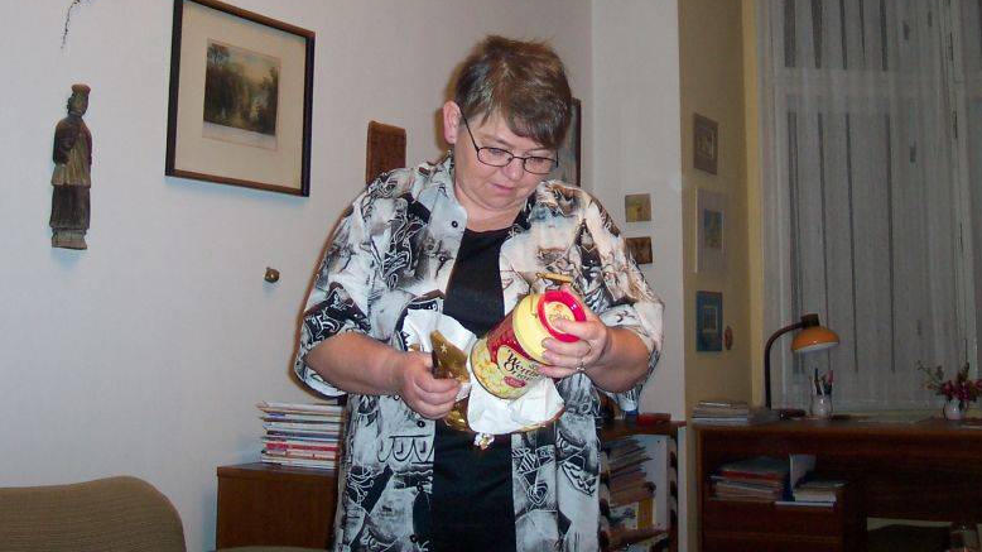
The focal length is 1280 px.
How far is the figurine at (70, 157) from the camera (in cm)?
268.8
